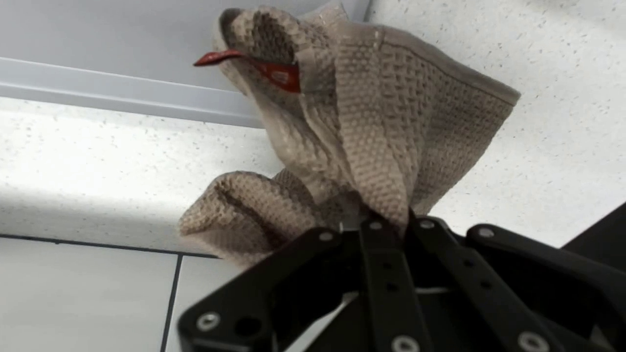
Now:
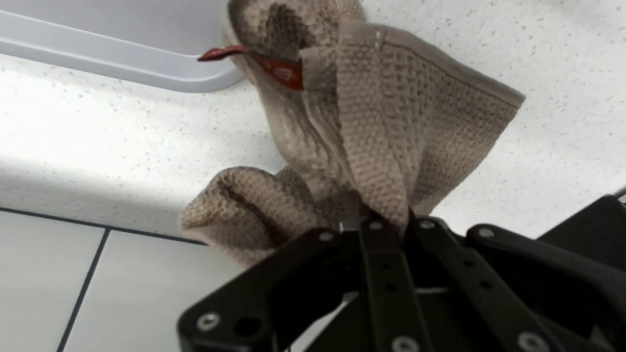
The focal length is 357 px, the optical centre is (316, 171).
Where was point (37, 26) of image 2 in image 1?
[141, 83]
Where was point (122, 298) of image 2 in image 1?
hidden
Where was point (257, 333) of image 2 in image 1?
on the gripper
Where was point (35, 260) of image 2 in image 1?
[124, 289]
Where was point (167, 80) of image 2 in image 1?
[251, 119]
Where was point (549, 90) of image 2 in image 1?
[593, 96]
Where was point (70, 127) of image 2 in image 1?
[156, 166]
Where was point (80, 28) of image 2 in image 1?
[176, 81]
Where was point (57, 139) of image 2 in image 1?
[144, 178]
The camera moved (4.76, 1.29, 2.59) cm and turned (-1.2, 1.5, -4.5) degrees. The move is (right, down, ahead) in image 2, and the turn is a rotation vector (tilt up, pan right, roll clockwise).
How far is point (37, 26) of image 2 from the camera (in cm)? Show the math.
Same point in image 1: (141, 83)
Lens distortion: small
Corrected for the turn = (141, 83) rotated by (1.2, -1.5, 4.5) degrees = (136, 60)
Disparity in x = 136 - 37 = 99 px
Pixels from centre = 136 - 316 = -180 px
Depth = (focal length * move right - pixels from centre * move ahead) / disparity = (357 * 4.76 - (-180) * 2.59) / 99 = (1699.32 - (-466.2)) / 99 = 2165.52 / 99 = 21.9 cm
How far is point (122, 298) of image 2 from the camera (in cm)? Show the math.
Same point in image 1: hidden, so can't triangulate
Depth ~ 33.6 cm
